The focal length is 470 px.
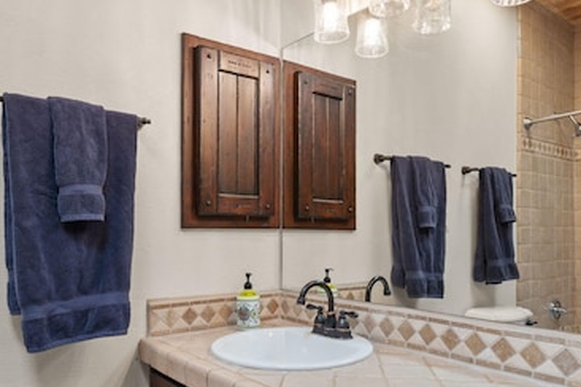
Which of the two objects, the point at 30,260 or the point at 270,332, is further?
the point at 270,332

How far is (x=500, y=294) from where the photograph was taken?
3.81ft

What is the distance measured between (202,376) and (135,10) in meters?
1.15

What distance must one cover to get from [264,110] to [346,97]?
0.32 m

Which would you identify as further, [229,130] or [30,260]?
[229,130]

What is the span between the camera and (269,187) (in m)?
1.81

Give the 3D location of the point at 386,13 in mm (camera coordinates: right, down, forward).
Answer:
(300, -559, 1575)

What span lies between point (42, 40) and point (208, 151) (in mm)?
582

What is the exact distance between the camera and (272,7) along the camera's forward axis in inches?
76.6

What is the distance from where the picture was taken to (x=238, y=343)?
1.38 metres

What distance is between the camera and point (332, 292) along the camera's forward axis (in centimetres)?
154

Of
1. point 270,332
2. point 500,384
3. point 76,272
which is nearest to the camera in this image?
point 500,384

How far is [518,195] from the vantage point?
45.7 inches

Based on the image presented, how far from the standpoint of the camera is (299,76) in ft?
6.13

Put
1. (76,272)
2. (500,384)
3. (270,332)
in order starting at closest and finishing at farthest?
(500,384)
(76,272)
(270,332)

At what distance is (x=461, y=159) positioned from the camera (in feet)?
4.29

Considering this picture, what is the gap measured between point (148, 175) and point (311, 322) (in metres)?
0.74

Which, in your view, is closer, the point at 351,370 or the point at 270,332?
the point at 351,370

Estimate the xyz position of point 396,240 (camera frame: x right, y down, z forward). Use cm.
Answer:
(33, 15, 149)

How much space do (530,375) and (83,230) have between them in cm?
116

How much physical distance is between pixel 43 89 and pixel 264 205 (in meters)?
0.82

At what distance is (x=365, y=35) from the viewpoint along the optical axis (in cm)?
168

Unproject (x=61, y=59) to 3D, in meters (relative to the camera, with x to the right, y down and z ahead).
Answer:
(-0.67, -0.38, 1.39)
